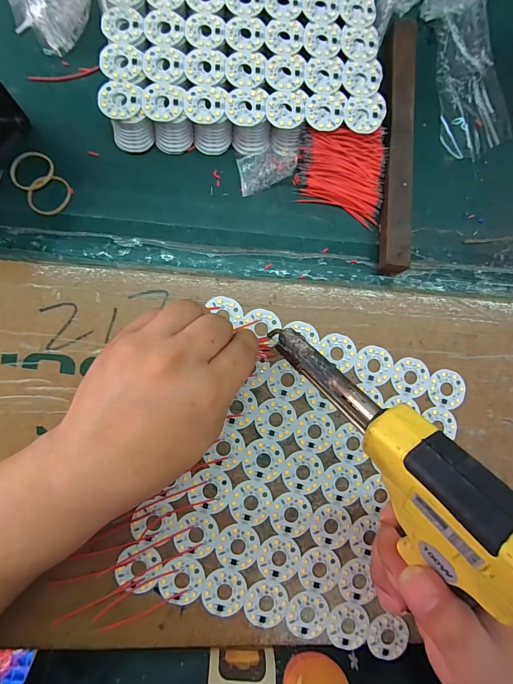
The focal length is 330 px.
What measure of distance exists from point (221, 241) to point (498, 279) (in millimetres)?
235

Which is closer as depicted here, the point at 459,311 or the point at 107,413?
the point at 107,413

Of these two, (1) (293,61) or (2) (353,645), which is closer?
(2) (353,645)

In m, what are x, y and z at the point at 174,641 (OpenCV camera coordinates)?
(-0.055, 0.203, 0.226)

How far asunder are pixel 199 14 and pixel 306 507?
0.383m

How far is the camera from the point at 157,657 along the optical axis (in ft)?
0.722

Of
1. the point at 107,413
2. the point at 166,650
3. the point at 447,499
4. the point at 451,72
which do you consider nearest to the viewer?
the point at 447,499

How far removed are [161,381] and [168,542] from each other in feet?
0.471

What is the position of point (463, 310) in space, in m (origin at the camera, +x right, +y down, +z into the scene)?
(0.168, -0.026, 0.269)

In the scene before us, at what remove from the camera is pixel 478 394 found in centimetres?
26.3

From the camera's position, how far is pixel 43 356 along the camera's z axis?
24.0 cm

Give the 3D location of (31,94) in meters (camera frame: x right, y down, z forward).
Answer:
(-0.177, -0.195, 0.265)

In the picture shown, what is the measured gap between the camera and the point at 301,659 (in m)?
0.222

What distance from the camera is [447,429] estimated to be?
0.257 meters

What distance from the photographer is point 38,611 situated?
0.220m

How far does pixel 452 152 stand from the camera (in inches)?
11.44

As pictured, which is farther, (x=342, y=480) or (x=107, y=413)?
(x=342, y=480)

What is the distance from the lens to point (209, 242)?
0.263 meters

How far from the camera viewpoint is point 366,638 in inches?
9.31

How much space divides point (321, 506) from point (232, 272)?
0.617 ft

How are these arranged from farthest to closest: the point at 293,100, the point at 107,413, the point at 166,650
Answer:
the point at 293,100
the point at 166,650
the point at 107,413

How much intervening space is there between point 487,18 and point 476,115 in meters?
0.099

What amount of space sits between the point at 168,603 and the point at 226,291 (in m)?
0.222
